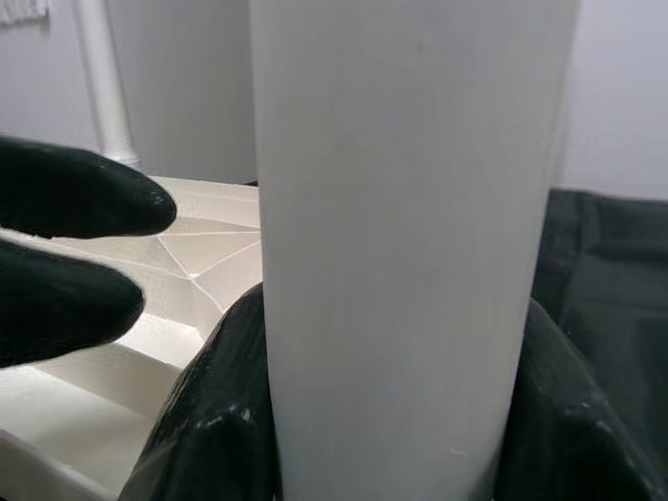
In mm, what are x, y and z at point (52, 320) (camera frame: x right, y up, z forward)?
(-53, -14, 79)

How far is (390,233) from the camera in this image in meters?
0.052

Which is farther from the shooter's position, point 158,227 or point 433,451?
point 158,227

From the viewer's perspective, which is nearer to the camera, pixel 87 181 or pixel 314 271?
pixel 314 271

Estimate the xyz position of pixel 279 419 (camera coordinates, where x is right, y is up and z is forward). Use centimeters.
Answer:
(-0.8, -2.5, 6.0)

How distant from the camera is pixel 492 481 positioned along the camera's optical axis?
6.1 centimetres

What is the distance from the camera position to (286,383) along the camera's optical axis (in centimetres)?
5.9

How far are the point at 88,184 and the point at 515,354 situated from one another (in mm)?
114

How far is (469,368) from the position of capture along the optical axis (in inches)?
2.16

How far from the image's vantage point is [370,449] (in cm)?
5.7

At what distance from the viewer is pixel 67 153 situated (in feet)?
0.370

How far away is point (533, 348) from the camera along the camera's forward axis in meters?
0.060

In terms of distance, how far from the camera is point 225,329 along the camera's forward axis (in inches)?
2.67

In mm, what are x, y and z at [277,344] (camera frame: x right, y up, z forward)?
(-8, -14, 59)

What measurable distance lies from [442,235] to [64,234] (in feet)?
0.370

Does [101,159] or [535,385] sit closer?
[535,385]

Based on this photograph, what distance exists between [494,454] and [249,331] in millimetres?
40

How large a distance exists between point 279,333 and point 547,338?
3.9 cm

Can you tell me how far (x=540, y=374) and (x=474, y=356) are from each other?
1.0cm

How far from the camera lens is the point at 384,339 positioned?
5.3cm
